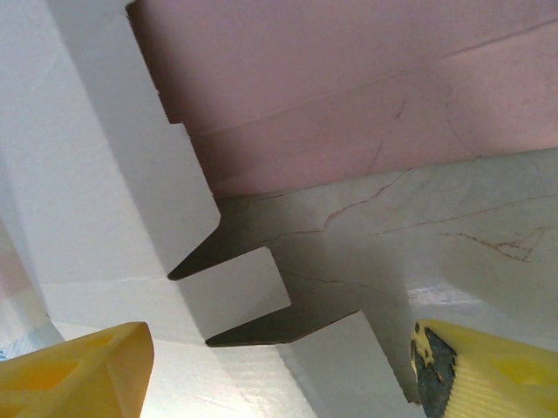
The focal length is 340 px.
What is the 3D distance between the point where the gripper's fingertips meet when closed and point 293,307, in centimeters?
5.4

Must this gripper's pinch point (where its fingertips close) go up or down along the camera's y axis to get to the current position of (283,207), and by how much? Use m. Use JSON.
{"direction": "up", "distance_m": 0.036}

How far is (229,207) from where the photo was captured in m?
0.15

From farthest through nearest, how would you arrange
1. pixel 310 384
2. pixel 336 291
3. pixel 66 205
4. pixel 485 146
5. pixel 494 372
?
pixel 66 205
pixel 336 291
pixel 310 384
pixel 485 146
pixel 494 372

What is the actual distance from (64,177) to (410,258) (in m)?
0.14

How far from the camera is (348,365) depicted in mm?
111

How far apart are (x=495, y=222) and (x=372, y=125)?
1.64 inches

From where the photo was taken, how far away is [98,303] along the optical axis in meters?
0.17

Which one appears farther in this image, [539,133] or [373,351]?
[373,351]

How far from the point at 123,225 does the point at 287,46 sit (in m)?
0.08

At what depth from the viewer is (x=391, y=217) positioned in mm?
106

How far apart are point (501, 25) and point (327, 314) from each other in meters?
0.11

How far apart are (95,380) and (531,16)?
117mm

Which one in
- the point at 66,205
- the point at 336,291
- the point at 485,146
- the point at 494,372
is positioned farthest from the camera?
the point at 66,205

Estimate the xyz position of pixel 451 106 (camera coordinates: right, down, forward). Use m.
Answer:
(0.044, -0.026, 0.086)

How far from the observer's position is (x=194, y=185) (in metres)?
0.12

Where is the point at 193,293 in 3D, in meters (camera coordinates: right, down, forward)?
(-0.028, 0.028, 0.116)

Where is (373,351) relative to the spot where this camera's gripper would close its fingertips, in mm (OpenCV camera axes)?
(31, 12, 21)

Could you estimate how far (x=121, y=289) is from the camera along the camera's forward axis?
14.7 cm

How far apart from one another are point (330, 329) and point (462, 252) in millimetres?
45

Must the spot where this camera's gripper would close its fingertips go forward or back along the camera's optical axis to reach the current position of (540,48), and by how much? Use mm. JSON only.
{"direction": "back", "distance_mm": 20}

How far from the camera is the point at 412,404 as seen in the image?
0.401ft

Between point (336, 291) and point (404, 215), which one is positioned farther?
point (336, 291)

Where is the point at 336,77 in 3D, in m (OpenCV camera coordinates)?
(0.018, -0.039, 0.099)

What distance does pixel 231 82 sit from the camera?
0.12m

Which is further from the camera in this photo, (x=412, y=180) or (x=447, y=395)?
(x=412, y=180)

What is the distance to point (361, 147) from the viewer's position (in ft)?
0.34
